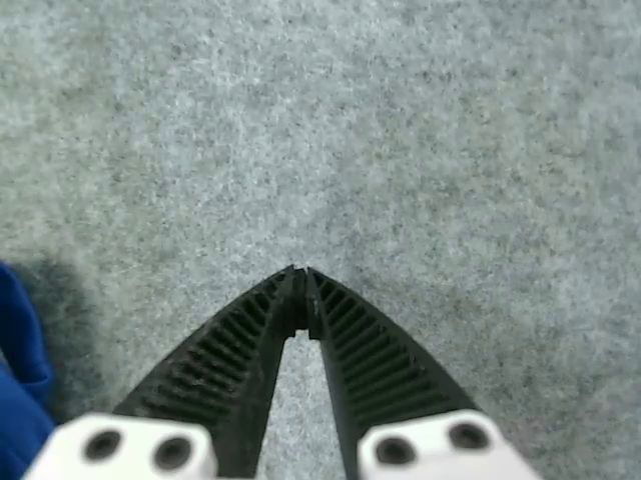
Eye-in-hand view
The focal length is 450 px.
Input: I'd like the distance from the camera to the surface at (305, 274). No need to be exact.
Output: 133mm.
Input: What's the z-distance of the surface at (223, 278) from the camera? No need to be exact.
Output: Depth: 143mm.
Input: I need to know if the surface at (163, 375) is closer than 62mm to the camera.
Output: No.
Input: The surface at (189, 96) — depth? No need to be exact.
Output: Roughly 139mm.
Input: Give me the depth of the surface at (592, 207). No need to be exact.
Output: It's roughly 136mm from the lens.
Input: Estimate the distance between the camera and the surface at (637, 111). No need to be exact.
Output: I'd say 133mm.
